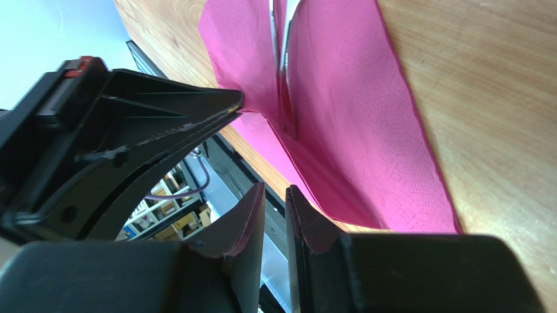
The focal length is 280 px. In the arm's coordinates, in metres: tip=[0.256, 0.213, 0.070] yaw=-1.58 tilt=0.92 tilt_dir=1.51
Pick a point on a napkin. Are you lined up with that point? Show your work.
Napkin: pixel (358, 163)
Spot straight below the gripper: (347, 141)
Offset right in the image ≈ 0.011 m
Offset up in the image ≈ -0.011 m
Image right, in the arm's axes = (cos(yaw), sin(yaw)) = (cos(-1.58), sin(-1.58)) = (-0.009, -1.000)
Image up, in the arm's axes = (-sin(yaw), cos(yaw)) = (1.000, -0.009)
Move = offset right · image right + offset up · image up = 0.011 · (-0.009, -1.000) + (-0.011) · (1.000, -0.009) = (-0.011, -0.011) m
Goal = tip + move = (0.256, 0.213) + (-0.011, -0.011) = (0.245, 0.202) m
Length of the move = √((-0.011)² + (-0.011)²) = 0.016 m
Lined up (within 0.02 m)? 0.016 < 0.02, so yes
